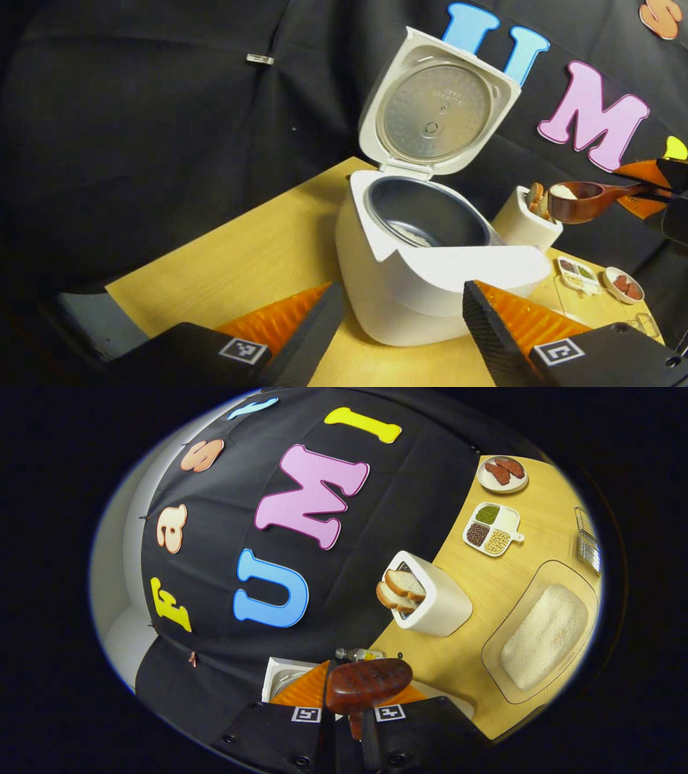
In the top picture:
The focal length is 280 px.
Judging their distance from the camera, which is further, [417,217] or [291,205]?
[291,205]

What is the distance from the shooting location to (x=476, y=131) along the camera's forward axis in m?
0.433

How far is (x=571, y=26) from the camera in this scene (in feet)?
1.499

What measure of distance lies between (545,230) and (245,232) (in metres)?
0.572

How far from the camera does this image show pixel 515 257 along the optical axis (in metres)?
0.257

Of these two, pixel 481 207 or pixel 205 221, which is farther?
pixel 205 221

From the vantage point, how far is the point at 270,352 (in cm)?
8.6

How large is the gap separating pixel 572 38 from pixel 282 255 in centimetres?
97.2

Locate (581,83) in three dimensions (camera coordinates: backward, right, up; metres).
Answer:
(-0.515, 0.672, 0.351)

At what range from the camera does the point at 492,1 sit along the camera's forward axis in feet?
1.744

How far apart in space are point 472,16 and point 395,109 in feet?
1.779

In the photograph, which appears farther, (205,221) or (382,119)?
(205,221)

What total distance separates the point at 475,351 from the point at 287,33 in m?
1.016

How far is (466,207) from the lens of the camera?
1.417 feet

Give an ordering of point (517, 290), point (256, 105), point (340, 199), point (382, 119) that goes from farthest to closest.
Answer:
point (256, 105)
point (340, 199)
point (382, 119)
point (517, 290)

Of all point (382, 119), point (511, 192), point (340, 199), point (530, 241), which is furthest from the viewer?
point (511, 192)

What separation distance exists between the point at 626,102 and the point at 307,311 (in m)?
0.991

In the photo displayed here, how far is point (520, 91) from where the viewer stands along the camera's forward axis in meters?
0.360

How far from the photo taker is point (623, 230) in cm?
54.4

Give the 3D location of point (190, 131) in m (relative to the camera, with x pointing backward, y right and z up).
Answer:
(-0.698, -0.457, 0.183)

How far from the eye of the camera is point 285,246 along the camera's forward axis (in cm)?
44.6

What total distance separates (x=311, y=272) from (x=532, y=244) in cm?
44.6

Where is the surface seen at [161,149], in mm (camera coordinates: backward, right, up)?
(-642, -518, 115)
